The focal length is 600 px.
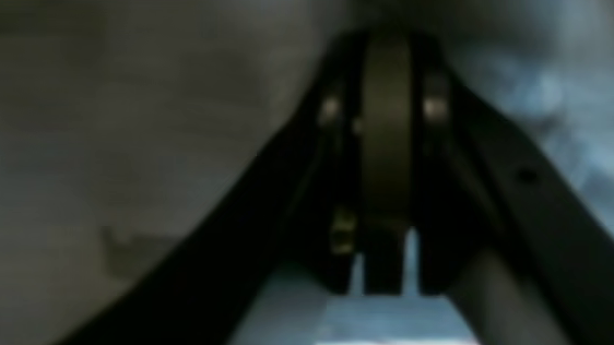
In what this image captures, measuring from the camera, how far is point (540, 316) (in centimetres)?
6.2

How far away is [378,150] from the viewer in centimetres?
9.2

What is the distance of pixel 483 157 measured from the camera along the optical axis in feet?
0.268

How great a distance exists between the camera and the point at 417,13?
11.8 cm

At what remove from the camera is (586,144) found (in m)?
0.132

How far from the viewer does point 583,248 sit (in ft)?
0.216

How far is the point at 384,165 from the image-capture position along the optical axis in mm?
92
